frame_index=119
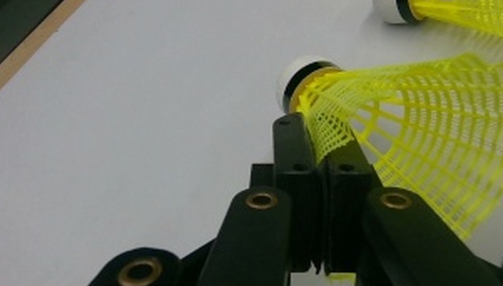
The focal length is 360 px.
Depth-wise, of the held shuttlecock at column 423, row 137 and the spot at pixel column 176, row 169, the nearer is the held shuttlecock at column 423, row 137.
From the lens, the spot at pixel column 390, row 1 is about 0.171 metres away.
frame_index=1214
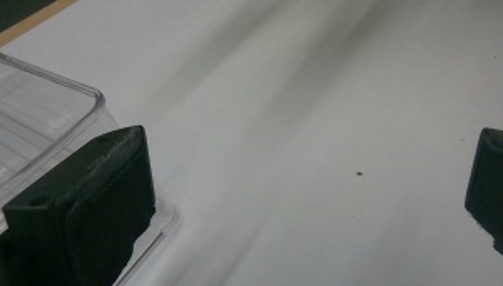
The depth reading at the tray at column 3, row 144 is 0.268 metres.
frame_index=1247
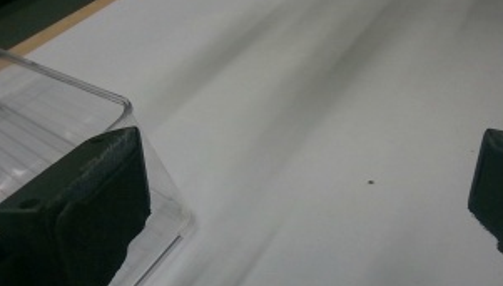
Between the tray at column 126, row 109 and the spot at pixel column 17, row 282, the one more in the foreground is the spot at pixel column 17, row 282.
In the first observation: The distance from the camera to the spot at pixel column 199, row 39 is 0.255 metres.
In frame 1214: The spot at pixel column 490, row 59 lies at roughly 0.213 metres from the camera.
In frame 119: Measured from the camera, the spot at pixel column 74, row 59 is 0.312 metres away.
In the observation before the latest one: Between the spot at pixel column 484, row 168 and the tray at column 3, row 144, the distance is 0.294 metres.
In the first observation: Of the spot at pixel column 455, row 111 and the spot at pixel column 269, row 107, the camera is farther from the spot at pixel column 269, row 107.
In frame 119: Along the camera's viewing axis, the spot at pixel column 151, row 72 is 0.257 metres out.
